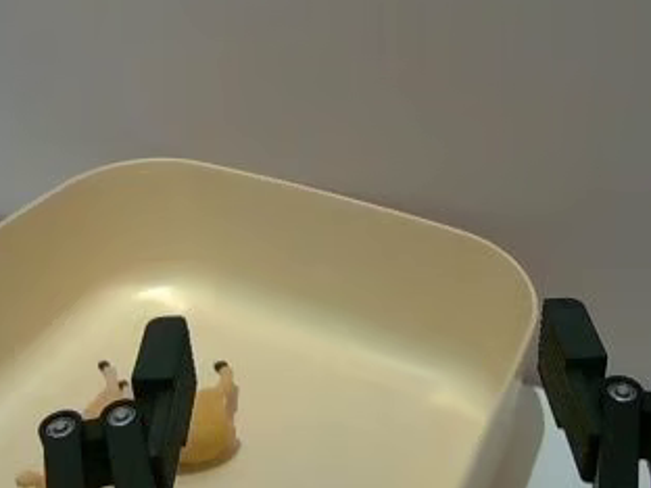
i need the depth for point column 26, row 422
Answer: The depth is 39.1 centimetres.
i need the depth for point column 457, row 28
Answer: The depth is 30.4 centimetres.
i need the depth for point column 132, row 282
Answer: The depth is 45.2 centimetres.
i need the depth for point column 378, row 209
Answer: The depth is 37.2 centimetres.
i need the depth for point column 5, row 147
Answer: The depth is 48.4 centimetres.
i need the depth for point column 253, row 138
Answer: The depth is 39.0 centimetres.
